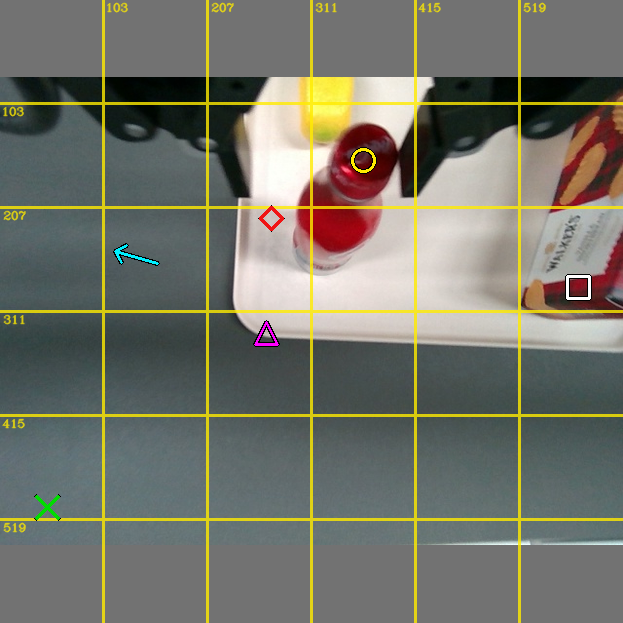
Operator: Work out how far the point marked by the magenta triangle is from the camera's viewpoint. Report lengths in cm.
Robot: 32.8 centimetres
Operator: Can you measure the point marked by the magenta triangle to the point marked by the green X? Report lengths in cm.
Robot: 24.4 centimetres
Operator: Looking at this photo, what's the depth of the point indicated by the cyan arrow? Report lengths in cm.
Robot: 33.0 centimetres
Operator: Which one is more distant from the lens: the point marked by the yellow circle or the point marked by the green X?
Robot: the point marked by the green X
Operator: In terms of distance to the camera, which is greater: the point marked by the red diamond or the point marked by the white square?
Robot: the point marked by the red diamond
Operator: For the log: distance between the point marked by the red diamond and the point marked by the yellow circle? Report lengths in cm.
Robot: 19.5 centimetres
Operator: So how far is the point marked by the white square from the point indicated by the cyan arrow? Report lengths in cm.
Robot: 37.7 centimetres
